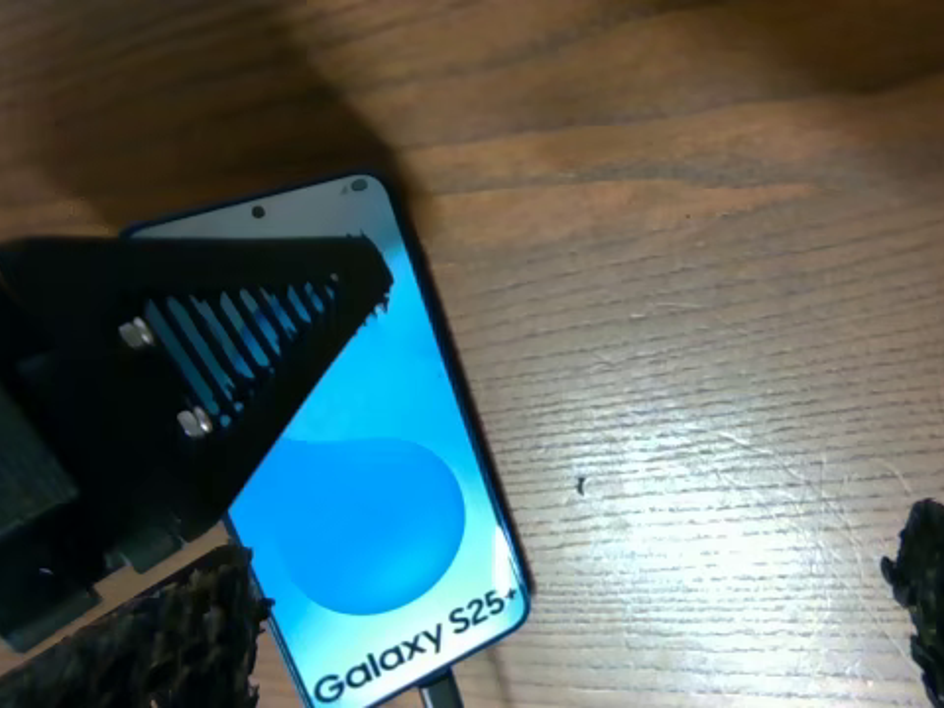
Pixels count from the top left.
**Question:** Tell me how far the end effector's fingertips are from the phone. Report lengths in mm. Answer in JSON.
**Answer:** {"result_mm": 114}

